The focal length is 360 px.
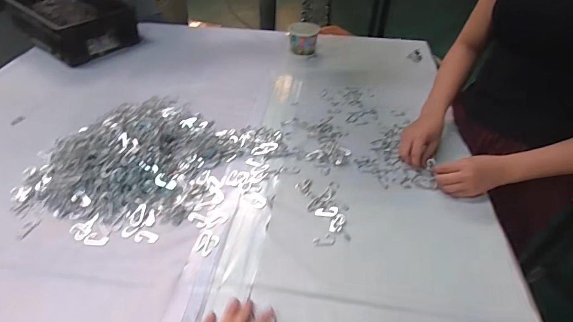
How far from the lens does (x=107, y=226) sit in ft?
2.003

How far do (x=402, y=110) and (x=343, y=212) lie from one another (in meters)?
0.395

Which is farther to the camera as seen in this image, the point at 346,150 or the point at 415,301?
the point at 346,150

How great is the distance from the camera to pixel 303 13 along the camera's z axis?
7.372ft

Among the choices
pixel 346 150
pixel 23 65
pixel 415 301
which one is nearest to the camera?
pixel 415 301

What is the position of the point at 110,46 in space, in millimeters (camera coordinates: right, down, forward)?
(-560, -365, 1135)

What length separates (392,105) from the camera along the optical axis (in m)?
0.934

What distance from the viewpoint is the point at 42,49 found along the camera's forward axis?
113.6cm

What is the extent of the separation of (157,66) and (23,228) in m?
0.686

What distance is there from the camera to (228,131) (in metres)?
0.814

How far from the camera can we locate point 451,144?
2.663 ft

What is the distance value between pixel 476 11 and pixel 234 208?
0.644 meters

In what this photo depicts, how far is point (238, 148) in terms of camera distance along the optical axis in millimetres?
771

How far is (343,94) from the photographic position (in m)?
0.958

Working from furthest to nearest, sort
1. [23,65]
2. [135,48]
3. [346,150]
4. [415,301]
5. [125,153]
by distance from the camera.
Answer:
[135,48], [23,65], [346,150], [125,153], [415,301]

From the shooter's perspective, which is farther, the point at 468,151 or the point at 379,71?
the point at 379,71

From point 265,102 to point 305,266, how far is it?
48.4 cm

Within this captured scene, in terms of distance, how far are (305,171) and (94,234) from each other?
39.7cm

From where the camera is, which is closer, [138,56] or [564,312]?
[138,56]

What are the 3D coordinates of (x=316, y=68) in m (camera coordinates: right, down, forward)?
(0.089, -0.274, 1.088)

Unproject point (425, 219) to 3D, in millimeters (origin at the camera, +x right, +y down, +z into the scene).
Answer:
(240, 103, 645)

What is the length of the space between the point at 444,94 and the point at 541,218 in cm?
34.1

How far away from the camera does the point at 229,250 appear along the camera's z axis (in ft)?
1.906
